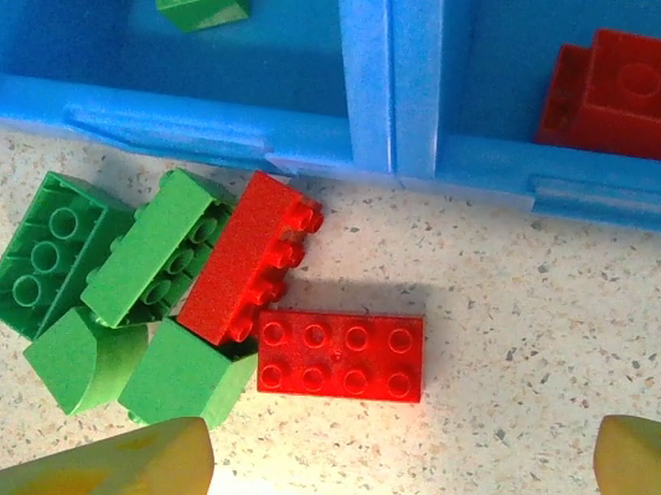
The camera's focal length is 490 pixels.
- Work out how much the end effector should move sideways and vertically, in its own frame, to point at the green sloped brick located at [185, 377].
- Move the gripper 7.9 cm left and 4.4 cm down.
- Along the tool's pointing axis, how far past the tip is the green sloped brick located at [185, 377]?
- The green sloped brick located at [185, 377]: 7.2 cm.
